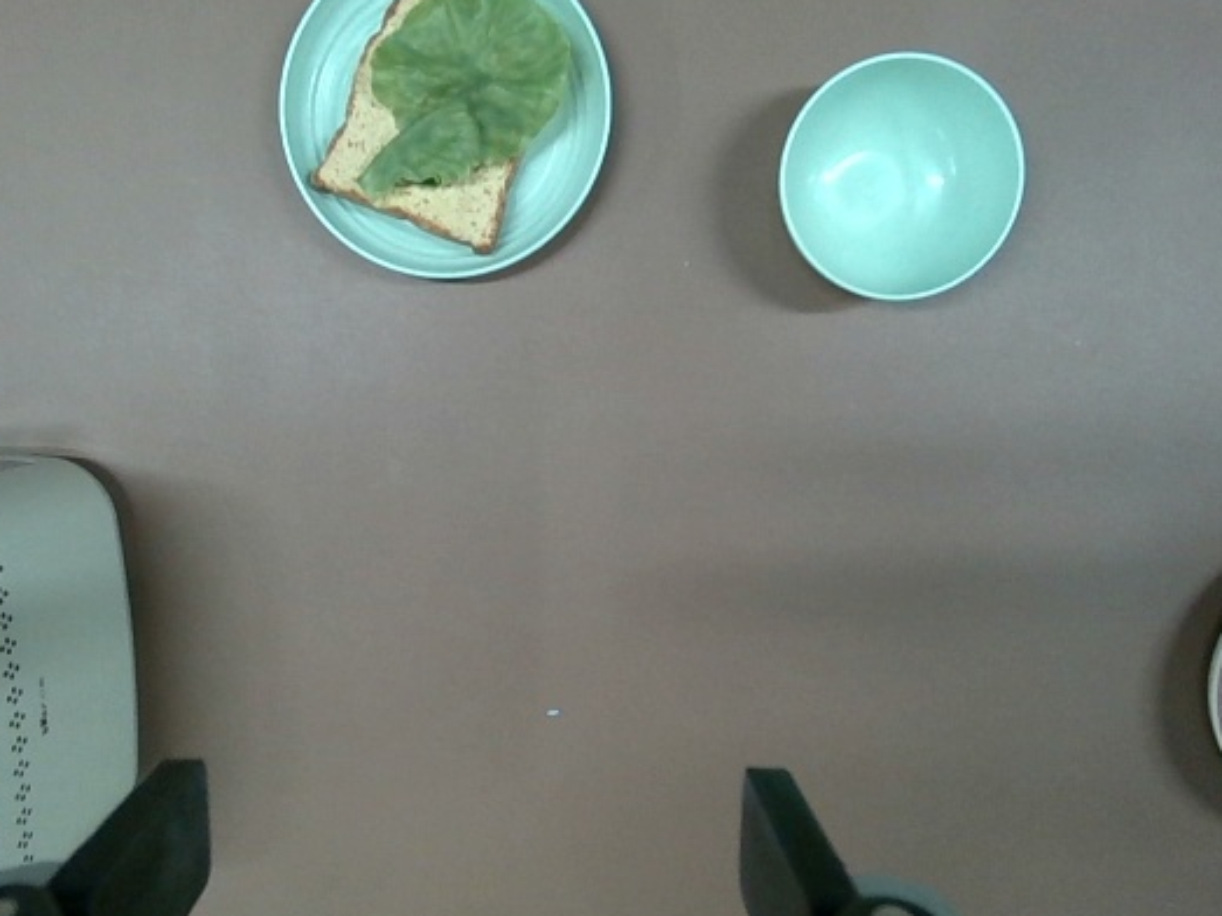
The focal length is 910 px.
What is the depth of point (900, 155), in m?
0.535
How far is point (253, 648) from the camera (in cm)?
60.3
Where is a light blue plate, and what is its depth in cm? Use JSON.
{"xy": [564, 160], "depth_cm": 55.1}
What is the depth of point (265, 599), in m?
0.599
